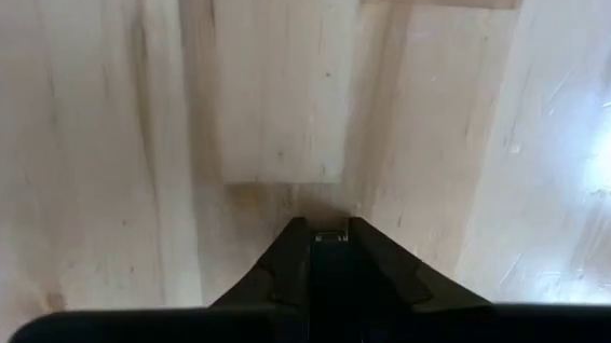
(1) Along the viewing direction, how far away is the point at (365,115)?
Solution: 10.1 centimetres
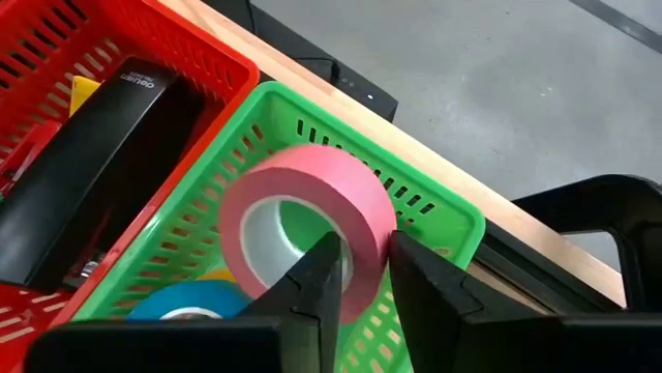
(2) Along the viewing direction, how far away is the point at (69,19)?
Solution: 16.5 centimetres
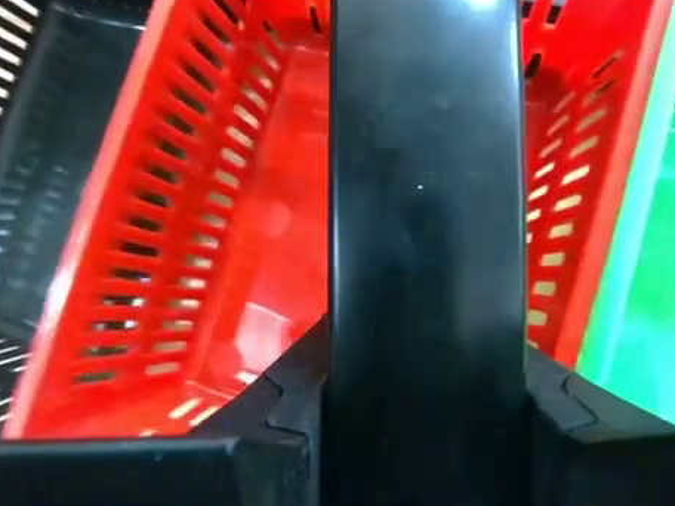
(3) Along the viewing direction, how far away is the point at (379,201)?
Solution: 6.5 centimetres
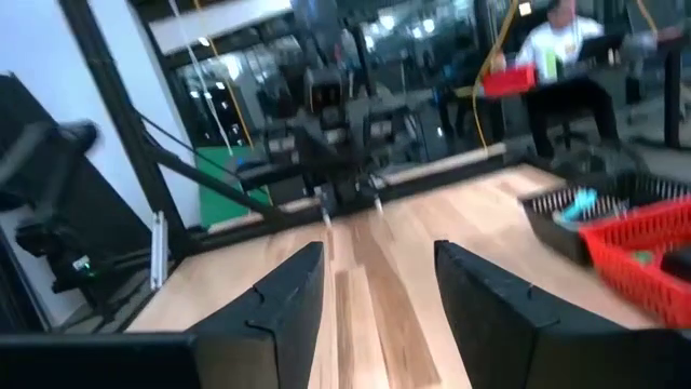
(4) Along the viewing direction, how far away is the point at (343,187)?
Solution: 71.0 centimetres
